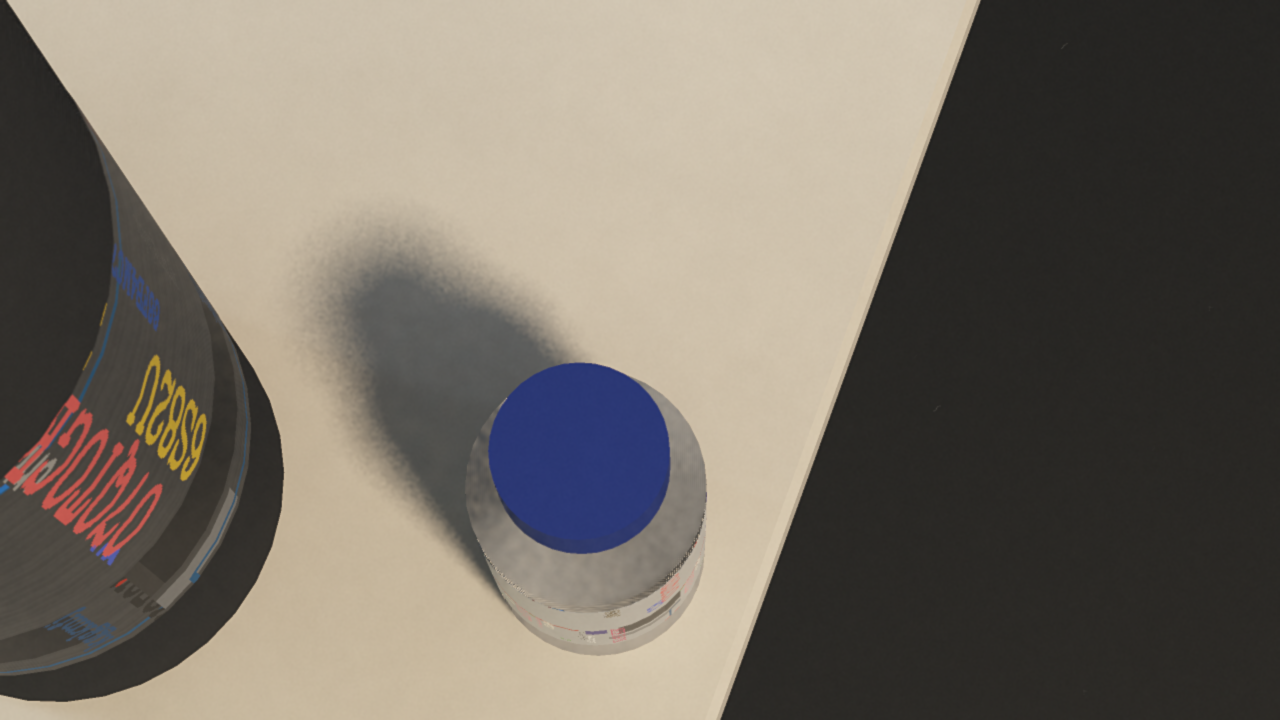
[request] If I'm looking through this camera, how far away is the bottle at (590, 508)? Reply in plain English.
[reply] The camera depth at the bottle at (590, 508) is 41.1cm.
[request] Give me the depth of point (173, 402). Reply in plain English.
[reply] From the viewpoint of this photo, point (173, 402) is 40.3cm away.
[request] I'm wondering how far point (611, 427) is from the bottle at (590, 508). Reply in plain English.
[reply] A straight line from the bottle at (590, 508) to point (611, 427) would be 1.4cm long.
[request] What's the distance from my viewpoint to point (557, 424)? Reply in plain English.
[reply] Seen from the camera, point (557, 424) lies at a depth of 41.5cm.
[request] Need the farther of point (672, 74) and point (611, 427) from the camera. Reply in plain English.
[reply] Depth comparison of point (672, 74) and point (611, 427): the farther is point (672, 74).
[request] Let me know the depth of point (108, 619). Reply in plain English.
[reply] As far as I can tell, point (108, 619) is 43.9cm from the camera.
